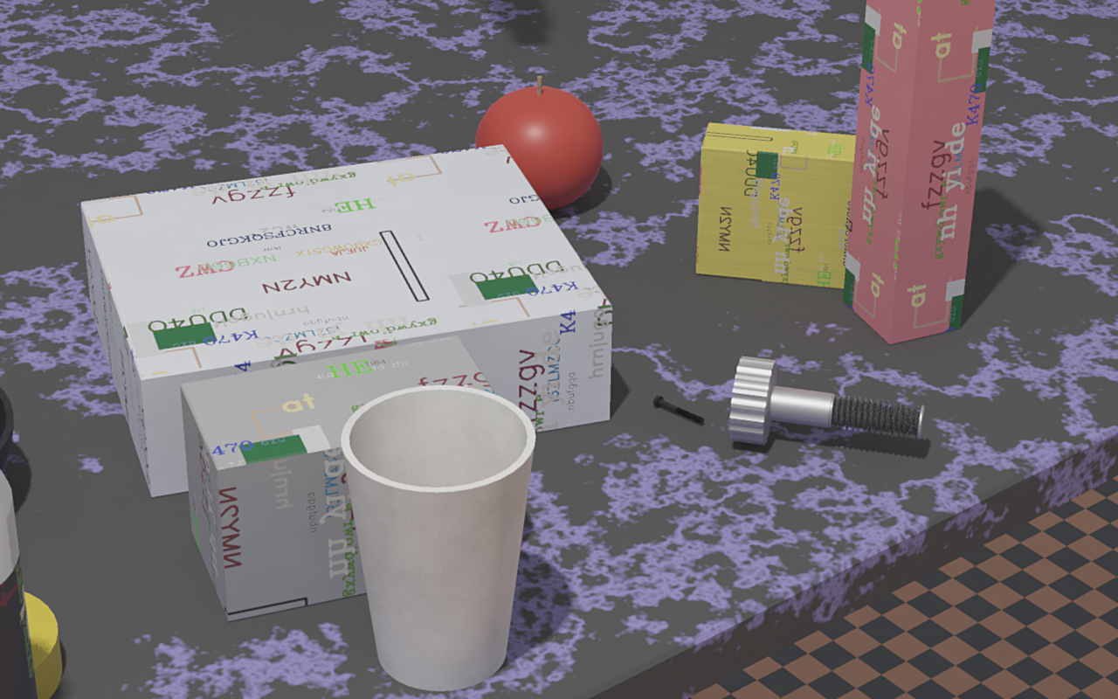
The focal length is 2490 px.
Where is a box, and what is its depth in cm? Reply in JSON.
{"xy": [775, 204], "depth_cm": 123.0}
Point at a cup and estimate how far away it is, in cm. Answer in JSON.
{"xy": [439, 534], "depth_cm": 92.6}
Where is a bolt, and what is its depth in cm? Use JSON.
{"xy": [662, 403], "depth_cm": 114.9}
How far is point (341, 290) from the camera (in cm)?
111.9
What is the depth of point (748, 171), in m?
1.224
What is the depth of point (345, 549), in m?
1.013
